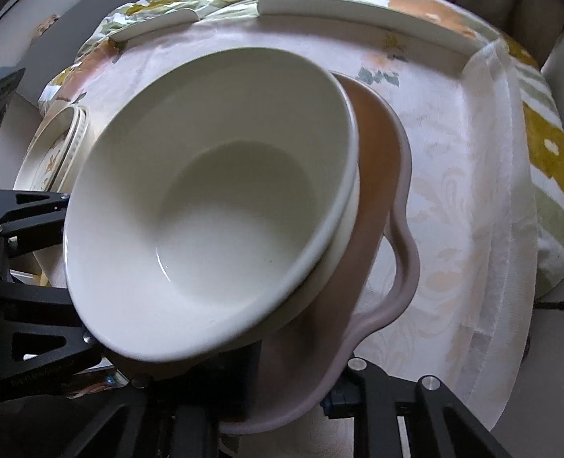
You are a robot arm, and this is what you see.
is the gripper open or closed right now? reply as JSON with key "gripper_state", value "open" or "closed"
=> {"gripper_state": "open"}
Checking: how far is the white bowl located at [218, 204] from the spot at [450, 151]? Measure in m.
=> 0.159 m
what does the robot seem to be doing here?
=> It seems to be handling stacked bowls together with a pinkish handled dish, perhaps stacking or unstacking them.
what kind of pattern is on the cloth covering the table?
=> The cloth has a floral pattern with leaves.
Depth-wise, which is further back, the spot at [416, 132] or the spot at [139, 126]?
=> The spot at [416, 132]
